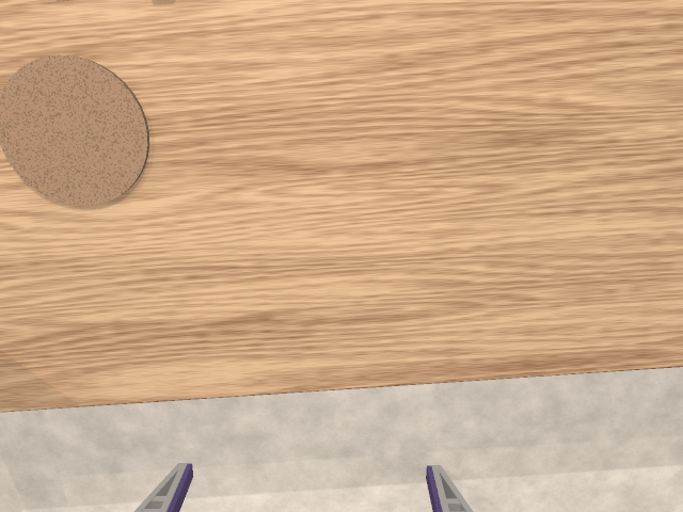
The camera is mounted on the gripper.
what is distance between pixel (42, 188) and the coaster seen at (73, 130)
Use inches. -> It comes to 1.7 in.
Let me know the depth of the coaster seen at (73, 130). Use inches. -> The camera is 12.5 in from the coaster seen at (73, 130).
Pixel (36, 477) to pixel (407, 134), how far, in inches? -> Around 46.9 in, point to point.
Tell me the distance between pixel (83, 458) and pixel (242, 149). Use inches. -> About 41.3 in apart.
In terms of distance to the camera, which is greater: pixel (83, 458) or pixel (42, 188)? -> Pixel (83, 458) lies farther out.
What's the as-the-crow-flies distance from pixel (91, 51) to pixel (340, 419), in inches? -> Close to 36.7 in.
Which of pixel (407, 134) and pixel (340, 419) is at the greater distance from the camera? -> Pixel (340, 419) is further away.
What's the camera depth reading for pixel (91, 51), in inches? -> It's roughly 12.1 in from the lens.
